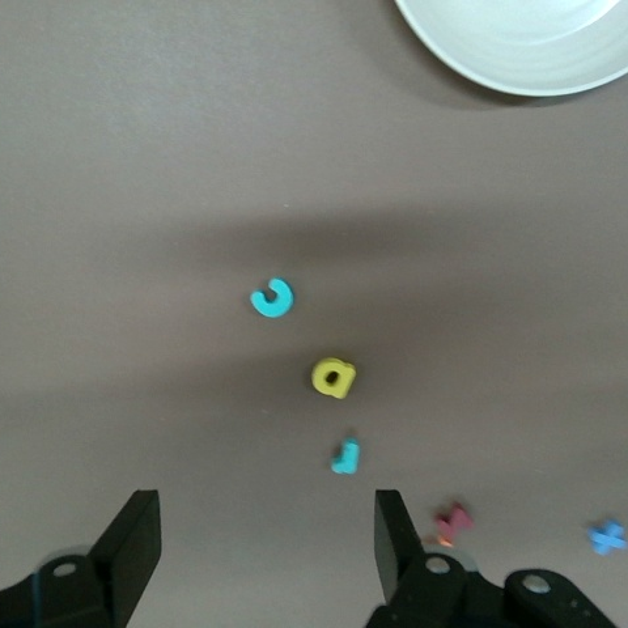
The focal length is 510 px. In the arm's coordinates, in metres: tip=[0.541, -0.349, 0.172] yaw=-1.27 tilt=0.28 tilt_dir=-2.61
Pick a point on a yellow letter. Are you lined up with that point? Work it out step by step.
Yellow letter: pixel (334, 376)
Spot straight below the gripper: (263, 318)
Offset right in the picture: about 0.047 m
Offset up in the picture: about -0.044 m
Picture right, in the arm's axes = (cos(yaw), sin(yaw)) = (cos(-1.27), sin(-1.27)) = (0.296, -0.955)
Picture up, in the arm's axes = (-sin(yaw), cos(yaw)) = (0.955, 0.296)
Move = offset right * picture right + offset up * picture up = 0.047 * (0.296, -0.955) + (-0.044) * (0.955, 0.296) = (-0.028, -0.058) m
New position = tip + move = (0.541, -0.349) + (-0.028, -0.058) = (0.513, -0.407) m
Length of the move = sqrt((-0.028)^2 + (-0.058)^2) = 0.064 m
Lined up (within 0.02 m)? 0.064 >= 0.02, so no
